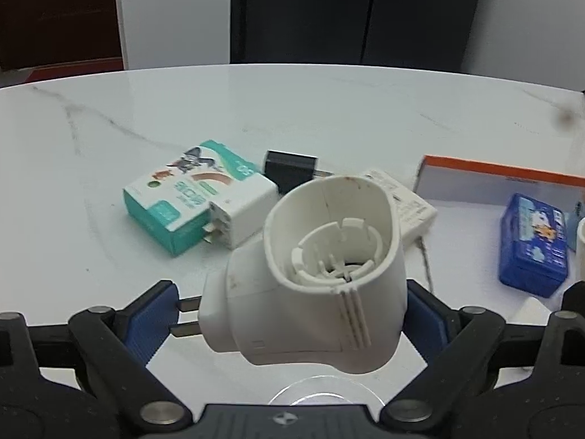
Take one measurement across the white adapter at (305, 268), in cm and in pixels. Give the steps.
Real span ≈ 5.4 cm
Opposite edges: (297, 362), (313, 180)
Apparent span = √((313 - 297)² + (362 - 180)²) = 183 px
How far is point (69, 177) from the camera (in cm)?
36.3
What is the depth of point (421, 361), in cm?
25.5
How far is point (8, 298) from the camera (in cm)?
25.8
